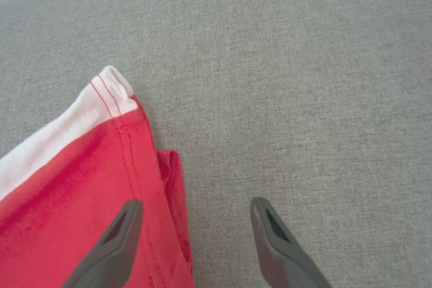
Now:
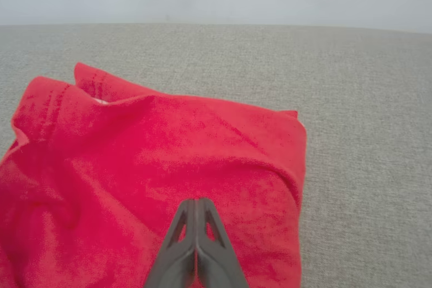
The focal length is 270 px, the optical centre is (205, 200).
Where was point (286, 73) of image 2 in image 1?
[128, 71]
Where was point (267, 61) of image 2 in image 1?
[107, 56]
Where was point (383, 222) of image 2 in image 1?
[237, 264]
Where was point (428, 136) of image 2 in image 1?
[291, 131]
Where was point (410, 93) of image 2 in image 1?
[274, 64]
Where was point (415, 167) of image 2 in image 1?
[273, 183]
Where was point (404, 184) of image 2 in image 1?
hidden
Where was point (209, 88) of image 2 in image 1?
[46, 120]
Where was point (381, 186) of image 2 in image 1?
[235, 217]
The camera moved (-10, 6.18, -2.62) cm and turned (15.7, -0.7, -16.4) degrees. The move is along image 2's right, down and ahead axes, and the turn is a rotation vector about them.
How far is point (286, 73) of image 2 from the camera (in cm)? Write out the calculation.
Match in image 1: (128, 71)
Lens distortion: small
With the camera's turn undone = (128, 71) rotated by (-15.7, 0.7, 16.4) degrees = (164, 139)
Disparity in x = 164 − 286 = -122 px
Pixels from centre = 164 − 205 = -41 px
Depth = (focal length × move right − pixels from centre × move ahead) / disparity = (270 × (-10) − (-41) × (-2.62)) / (-122) = (-2700 − 107.42) / (-122) = -2807.42 / (-122) = 23.0 cm
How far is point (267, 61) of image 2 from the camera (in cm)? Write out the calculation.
Match in image 1: (107, 56)
Lens distortion: small
With the camera's turn undone = (107, 56) rotated by (-15.7, 0.7, 16.4) degrees = (151, 122)
Disparity in x = 151 − 267 = -116 px
Pixels from centre = 151 − 205 = -54 px
Depth = (focal length × move right − pixels from centre × move ahead) / disparity = (270 × (-10) − (-54) × (-2.62)) / (-116) = (-2700 − 141.48) / (-116) = -2841.48 / (-116) = 24.5 cm
